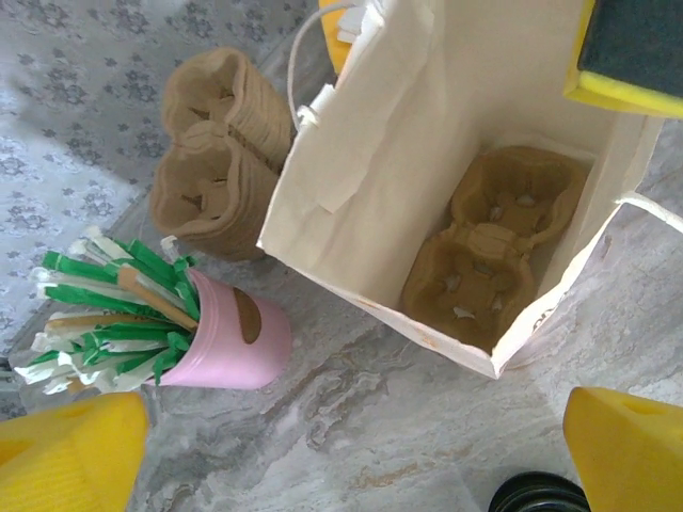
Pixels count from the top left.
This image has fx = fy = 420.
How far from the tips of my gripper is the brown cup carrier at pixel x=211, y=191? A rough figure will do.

16 in

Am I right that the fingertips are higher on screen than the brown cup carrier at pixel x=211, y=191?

no

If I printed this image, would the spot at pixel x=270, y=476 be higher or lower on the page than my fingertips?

lower

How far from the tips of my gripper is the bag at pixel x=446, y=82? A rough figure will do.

11 in

